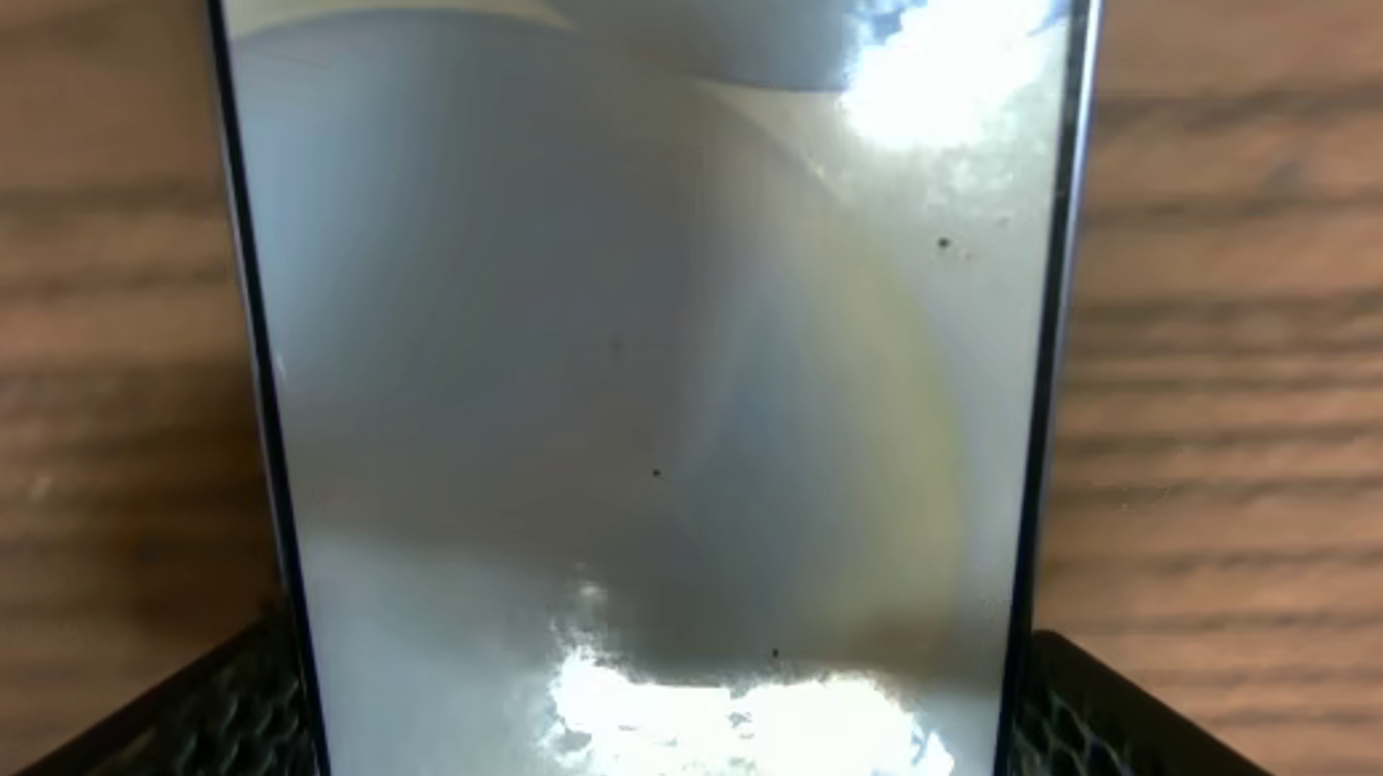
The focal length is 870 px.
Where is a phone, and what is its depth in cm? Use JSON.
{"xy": [656, 124], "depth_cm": 7.6}
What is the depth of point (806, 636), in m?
0.088
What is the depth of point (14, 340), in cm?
8.7
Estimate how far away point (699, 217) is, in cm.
7.8
